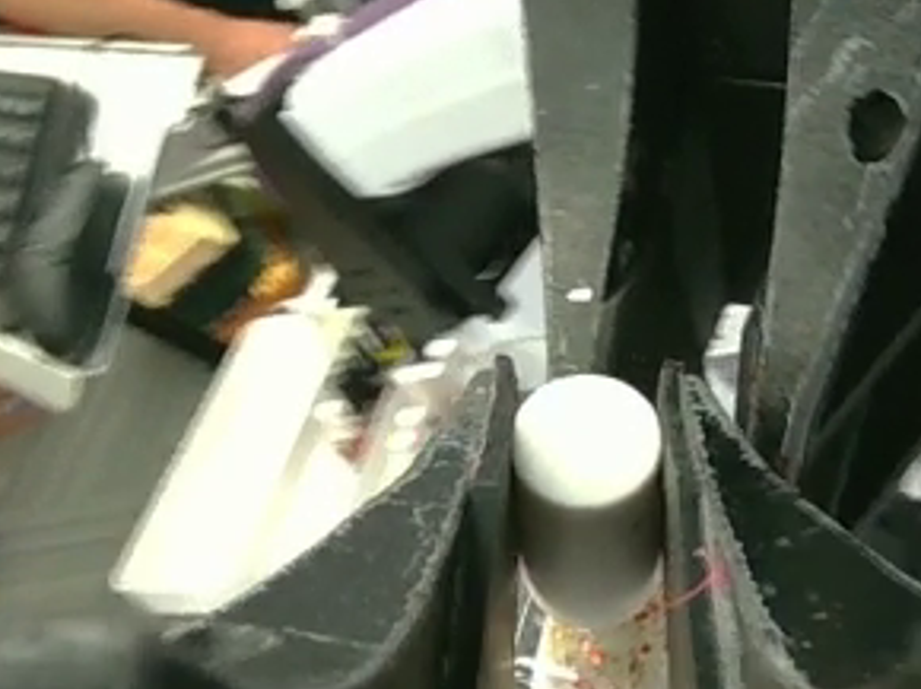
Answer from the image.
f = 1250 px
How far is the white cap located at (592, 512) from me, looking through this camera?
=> approximately 4.8 in
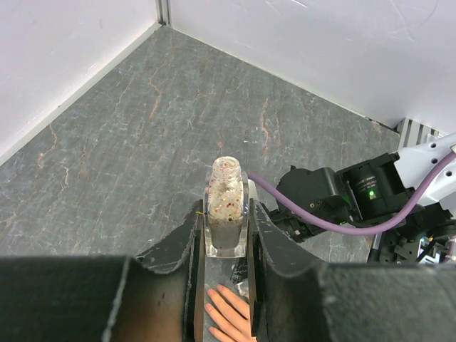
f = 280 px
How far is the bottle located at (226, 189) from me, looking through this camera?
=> approximately 4.8 in
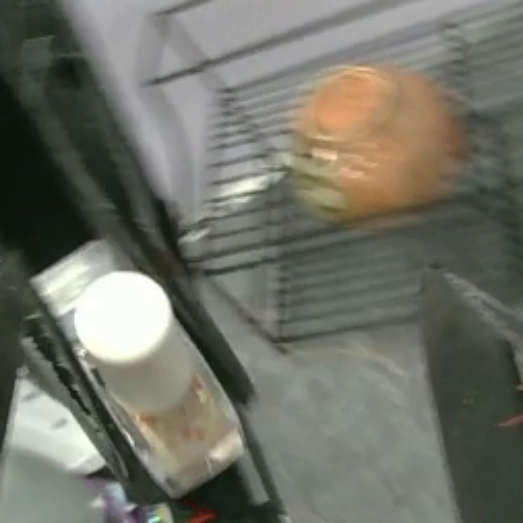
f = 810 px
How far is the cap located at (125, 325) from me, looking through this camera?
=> approximately 5.2 in
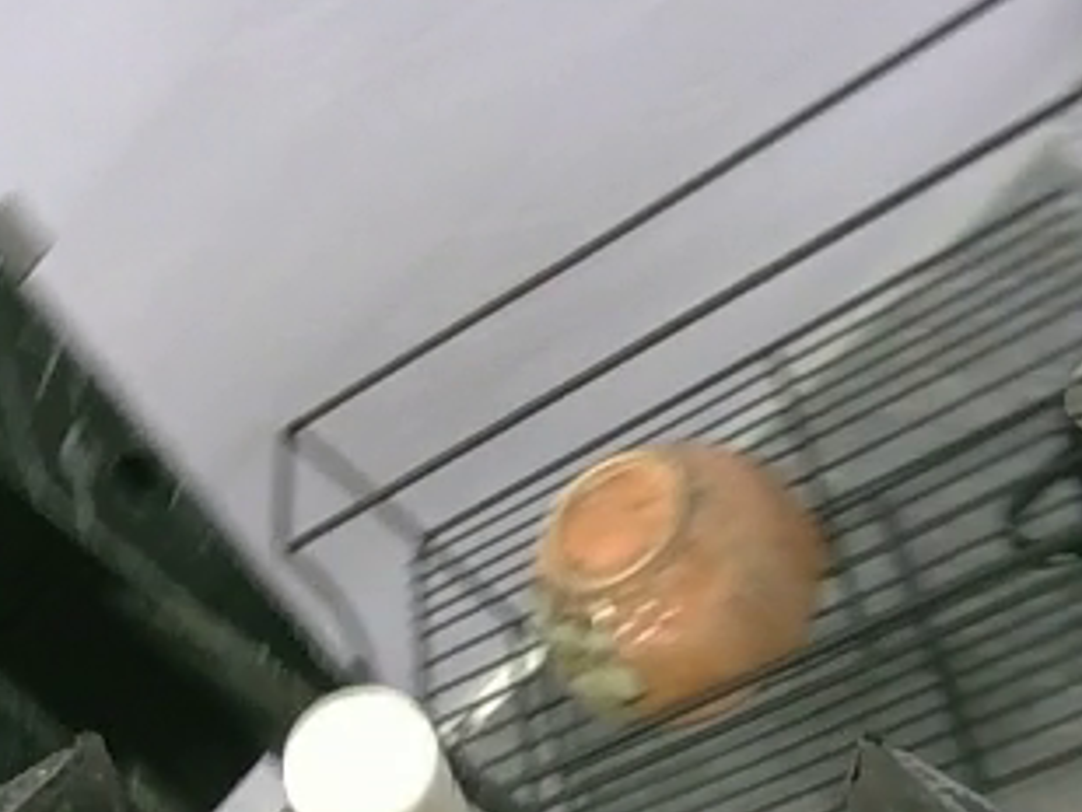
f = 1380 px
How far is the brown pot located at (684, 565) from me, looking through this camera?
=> approximately 21.3 in
